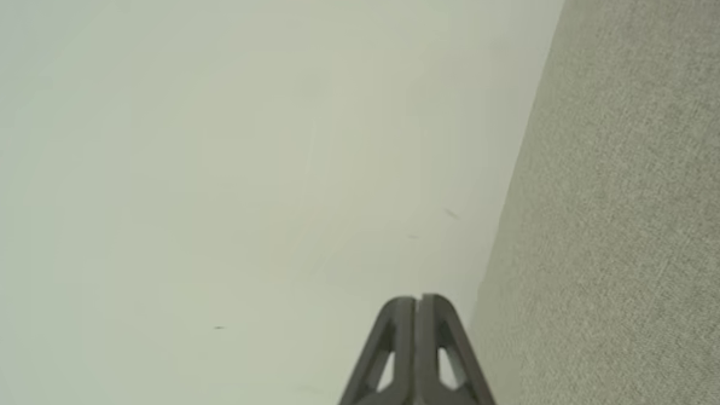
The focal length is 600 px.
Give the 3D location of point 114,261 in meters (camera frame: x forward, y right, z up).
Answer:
(0.699, -0.274, -0.069)

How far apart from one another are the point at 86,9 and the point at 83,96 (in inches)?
3.23

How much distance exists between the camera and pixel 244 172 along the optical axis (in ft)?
2.194

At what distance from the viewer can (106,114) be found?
65.9cm

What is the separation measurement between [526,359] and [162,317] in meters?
0.487

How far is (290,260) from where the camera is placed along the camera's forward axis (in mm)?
693

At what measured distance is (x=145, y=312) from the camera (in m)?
0.706

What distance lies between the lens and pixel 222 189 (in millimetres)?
675

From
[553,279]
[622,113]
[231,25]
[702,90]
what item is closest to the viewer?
[702,90]

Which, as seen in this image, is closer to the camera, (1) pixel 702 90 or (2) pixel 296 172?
(1) pixel 702 90

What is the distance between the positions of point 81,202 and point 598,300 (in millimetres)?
567

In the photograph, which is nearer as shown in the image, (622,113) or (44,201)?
(622,113)

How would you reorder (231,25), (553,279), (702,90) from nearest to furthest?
(702,90)
(553,279)
(231,25)

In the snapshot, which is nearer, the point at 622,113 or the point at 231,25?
the point at 622,113

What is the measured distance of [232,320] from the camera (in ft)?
2.361

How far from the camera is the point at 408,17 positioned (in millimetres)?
614

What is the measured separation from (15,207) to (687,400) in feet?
2.143

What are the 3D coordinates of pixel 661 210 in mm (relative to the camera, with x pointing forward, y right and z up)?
(245, 131, -2)

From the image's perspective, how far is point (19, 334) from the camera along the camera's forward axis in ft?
2.115

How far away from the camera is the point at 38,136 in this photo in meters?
0.650

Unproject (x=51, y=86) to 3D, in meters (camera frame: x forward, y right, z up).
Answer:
(0.650, -0.303, 0.111)

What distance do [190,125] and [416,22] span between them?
25.4 centimetres

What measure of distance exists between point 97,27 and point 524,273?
0.485 metres
